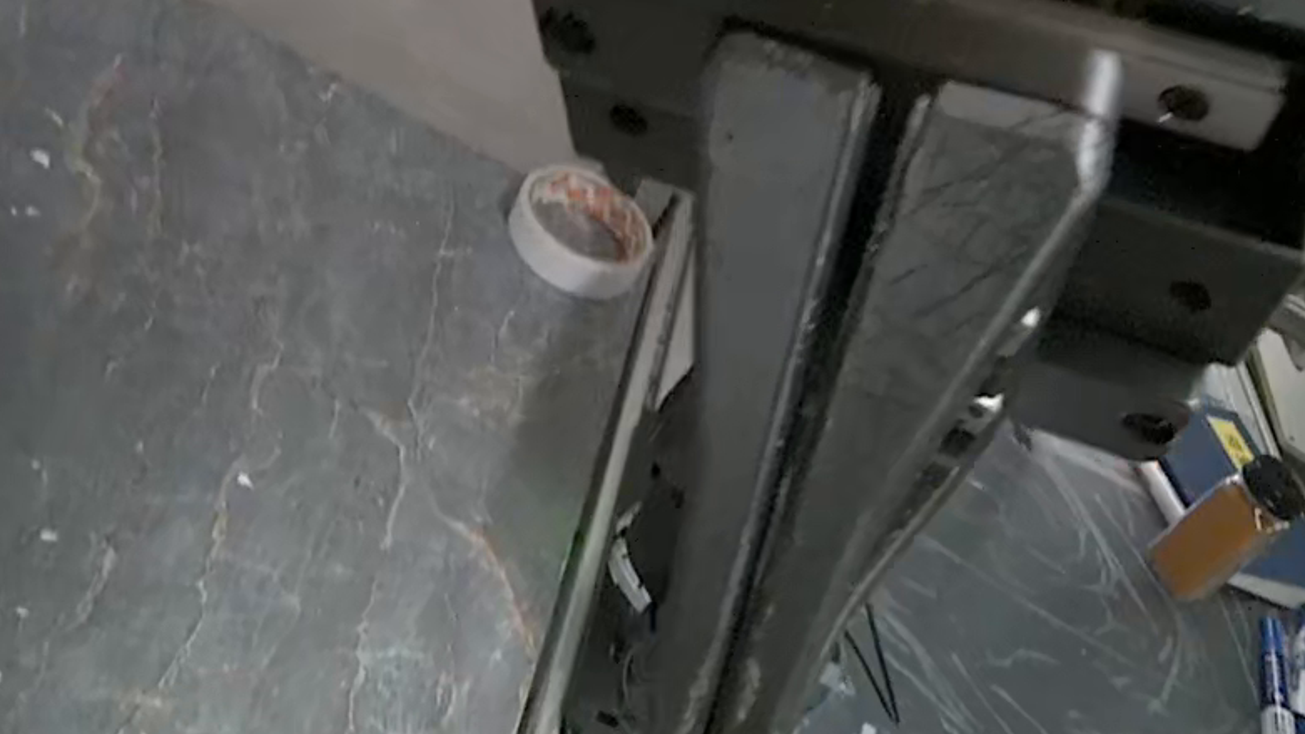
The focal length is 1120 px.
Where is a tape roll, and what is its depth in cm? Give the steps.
Position in the image: (577, 226)
Endpoints: (518, 191), (641, 273)
Apparent size = √((641 − 518)² + (273 − 191)²) = 148 px
Physical size ≈ 9.3 cm
Depth = focal length × physical size / apparent size = 1120 × 9.3 / 148 = 70.4 cm
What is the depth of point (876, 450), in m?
0.12
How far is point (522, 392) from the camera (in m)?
0.62
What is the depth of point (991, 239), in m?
0.12
